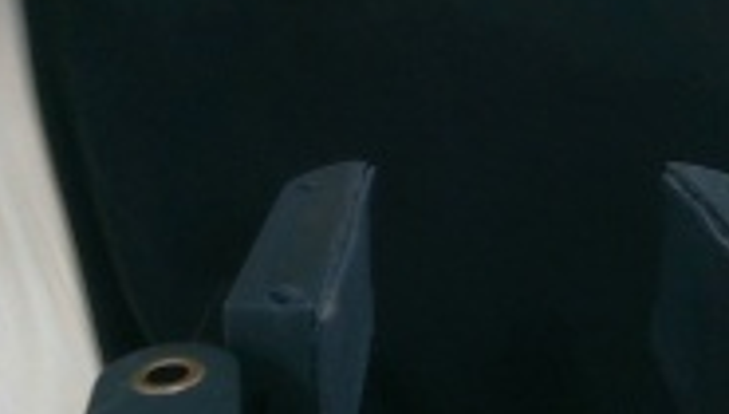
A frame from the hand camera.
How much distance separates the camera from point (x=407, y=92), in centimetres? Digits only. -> 22.5
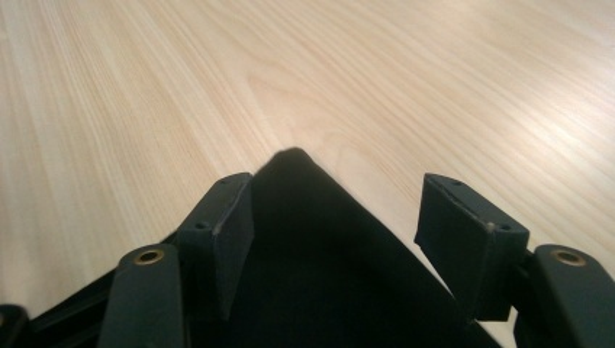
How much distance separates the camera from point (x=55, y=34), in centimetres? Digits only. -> 24.4
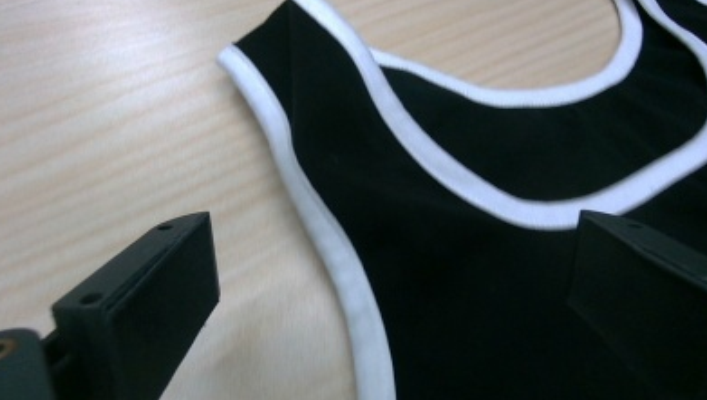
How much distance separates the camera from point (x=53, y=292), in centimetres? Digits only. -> 12.3
